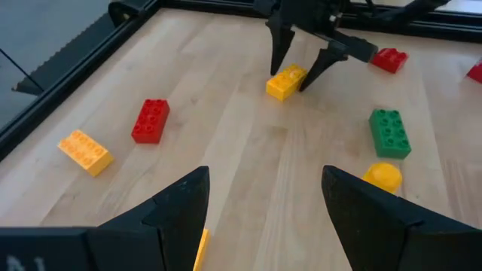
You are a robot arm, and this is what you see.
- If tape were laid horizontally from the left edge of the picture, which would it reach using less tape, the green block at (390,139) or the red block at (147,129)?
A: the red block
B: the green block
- A
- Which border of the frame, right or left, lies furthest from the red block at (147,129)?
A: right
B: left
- A
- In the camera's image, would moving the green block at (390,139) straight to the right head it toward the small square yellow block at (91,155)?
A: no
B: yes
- A
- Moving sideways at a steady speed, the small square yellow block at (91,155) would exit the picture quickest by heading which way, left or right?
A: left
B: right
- A
